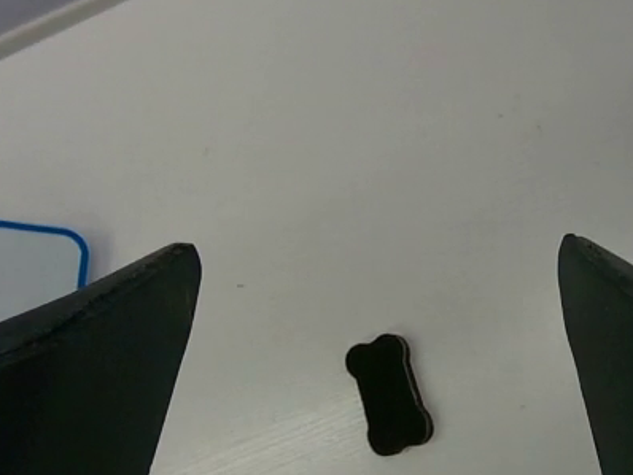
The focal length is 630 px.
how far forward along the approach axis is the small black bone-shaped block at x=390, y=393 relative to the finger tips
6.9 centimetres
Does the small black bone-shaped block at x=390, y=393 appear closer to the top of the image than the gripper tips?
no
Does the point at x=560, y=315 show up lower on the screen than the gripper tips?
yes
